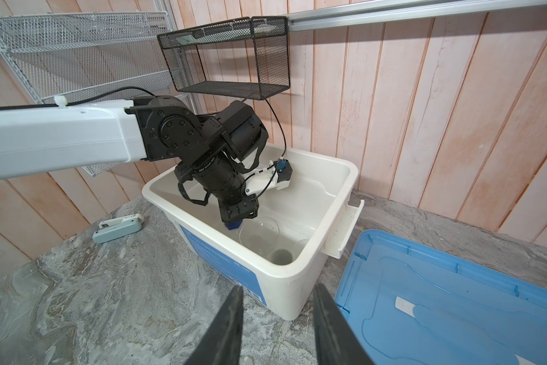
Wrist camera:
Robot, is the blue lid seen at [457, 300] under 16 cm from your finger tips?

no

